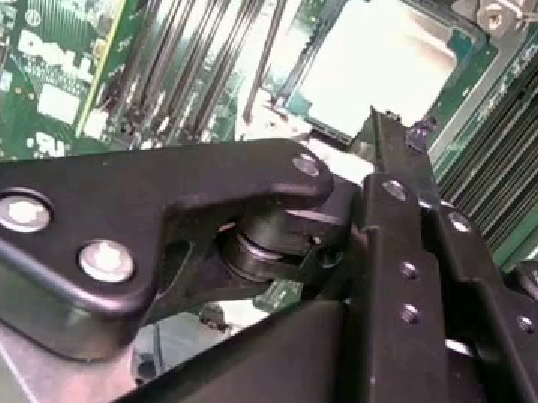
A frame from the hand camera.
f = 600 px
- Not the length, the width: how wide is the cpu seen at x=381, y=59, in cm? No need to be exact.
- Something like 4 centimeters.
- depth from camera for the cpu seen at x=381, y=59
Answer in cm. No need to be exact.
- Maybe 19 centimeters.
